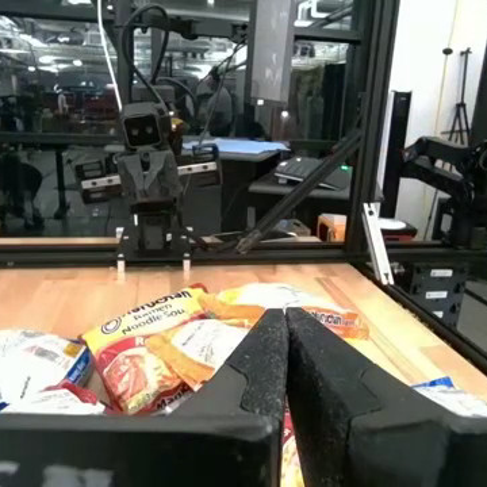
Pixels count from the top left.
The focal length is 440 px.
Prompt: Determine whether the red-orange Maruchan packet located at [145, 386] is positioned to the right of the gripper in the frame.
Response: nope

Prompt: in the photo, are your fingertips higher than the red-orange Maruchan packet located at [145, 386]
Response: yep

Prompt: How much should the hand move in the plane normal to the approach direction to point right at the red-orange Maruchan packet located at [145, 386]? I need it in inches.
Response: left by 3.3 in, then down by 6.4 in

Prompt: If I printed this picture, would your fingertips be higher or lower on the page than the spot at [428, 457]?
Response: higher

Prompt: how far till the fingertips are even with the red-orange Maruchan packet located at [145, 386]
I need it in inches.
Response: 7.3 in

